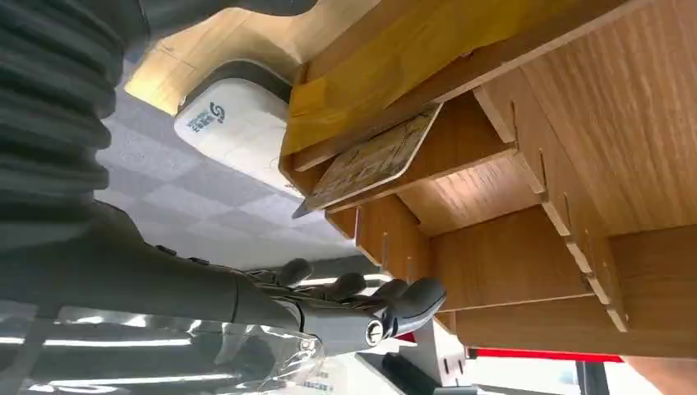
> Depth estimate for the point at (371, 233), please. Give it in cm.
20.4 cm.
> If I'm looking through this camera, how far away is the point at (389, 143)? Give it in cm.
13.0 cm.
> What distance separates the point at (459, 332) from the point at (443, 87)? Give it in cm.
18.3 cm.
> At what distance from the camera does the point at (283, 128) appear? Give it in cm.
20.9 cm.
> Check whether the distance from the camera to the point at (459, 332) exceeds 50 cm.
No.
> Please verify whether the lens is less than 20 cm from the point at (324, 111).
Yes.
